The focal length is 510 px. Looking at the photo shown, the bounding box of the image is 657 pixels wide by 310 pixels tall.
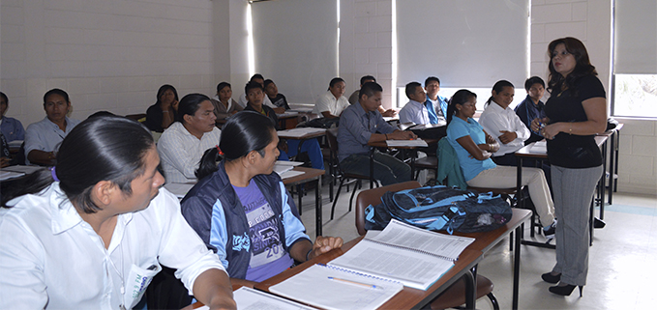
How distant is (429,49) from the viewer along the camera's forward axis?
6.80 m

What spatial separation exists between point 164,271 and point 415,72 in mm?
5600

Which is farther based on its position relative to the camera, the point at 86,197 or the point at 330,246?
the point at 330,246

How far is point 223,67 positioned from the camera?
810 cm

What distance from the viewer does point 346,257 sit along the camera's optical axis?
152 cm

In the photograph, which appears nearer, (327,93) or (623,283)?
(623,283)

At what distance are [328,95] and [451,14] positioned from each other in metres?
1.91

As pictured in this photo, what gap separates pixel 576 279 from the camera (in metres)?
2.73

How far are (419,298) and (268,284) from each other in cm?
39

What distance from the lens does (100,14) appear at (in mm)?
6438

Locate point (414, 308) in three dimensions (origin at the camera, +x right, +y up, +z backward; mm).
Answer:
(206, -368, -1223)

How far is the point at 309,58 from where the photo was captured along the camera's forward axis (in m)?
7.88

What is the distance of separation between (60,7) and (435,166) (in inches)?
190

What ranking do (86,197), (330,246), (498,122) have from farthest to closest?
(498,122) → (330,246) → (86,197)

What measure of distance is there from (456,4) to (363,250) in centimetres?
560

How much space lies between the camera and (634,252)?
3.42 metres

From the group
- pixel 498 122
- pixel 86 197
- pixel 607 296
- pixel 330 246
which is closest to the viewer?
pixel 86 197

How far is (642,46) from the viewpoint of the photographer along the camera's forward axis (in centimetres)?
525

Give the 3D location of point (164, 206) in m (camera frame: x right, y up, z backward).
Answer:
(-0.42, -0.13, -1.30)

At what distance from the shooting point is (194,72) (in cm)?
779

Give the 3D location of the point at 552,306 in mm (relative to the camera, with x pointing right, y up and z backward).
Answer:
(1161, -789, -2652)

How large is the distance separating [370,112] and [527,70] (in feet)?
8.13
